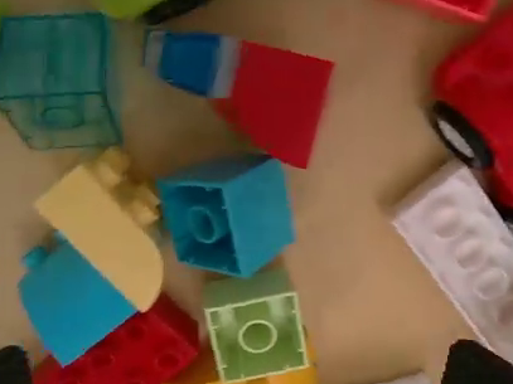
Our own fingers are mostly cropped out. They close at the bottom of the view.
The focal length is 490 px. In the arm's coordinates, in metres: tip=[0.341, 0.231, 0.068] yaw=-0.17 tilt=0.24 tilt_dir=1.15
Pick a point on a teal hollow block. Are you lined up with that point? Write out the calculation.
Teal hollow block: at (227, 204)
Where the gripper would land: (225, 247)
Error right in the image ≈ 0.001 m
Error up in the image ≈ 0.018 m
Image right, in the arm's axes = (cos(yaw), sin(yaw)) = (cos(-0.17), sin(-0.17)) = (0.986, -0.169)
Image up, in the arm's axes = (-sin(yaw), cos(yaw)) = (0.169, 0.986)
Move = error right × image right + error up × image up = 0.001 × (0.986, -0.169) + 0.018 × (0.169, 0.986) = (0.004, 0.018) m
Goal = tip + move = (0.341, 0.231) + (0.004, 0.018) = (0.345, 0.249) m
Distance to move = √(0.004² + 0.018²) = 0.018 m
Lined up (within 0.02 m)? 0.018 < 0.02, so yes
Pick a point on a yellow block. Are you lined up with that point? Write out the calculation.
Yellow block: at (101, 210)
Where the gripper would land: (225, 247)
Error right in the image ≈ -0.037 m
Error up in the image ≈ 0.017 m
Image right, in the arm's axes = (cos(yaw), sin(yaw)) = (cos(-0.17), sin(-0.17)) = (0.986, -0.169)
Image up, in the arm's axes = (-sin(yaw), cos(yaw)) = (0.169, 0.986)
Move = error right × image right + error up × image up = -0.037 × (0.986, -0.169) + 0.017 × (0.169, 0.986) = (-0.034, 0.023) m
Goal = tip + move = (0.341, 0.231) + (-0.034, 0.023) = (0.307, 0.254) m
Distance to move = √((-0.034)² + 0.023²) = 0.041 m
Lined up (within 0.02 m)? 0.041 ≥ 0.02, so no
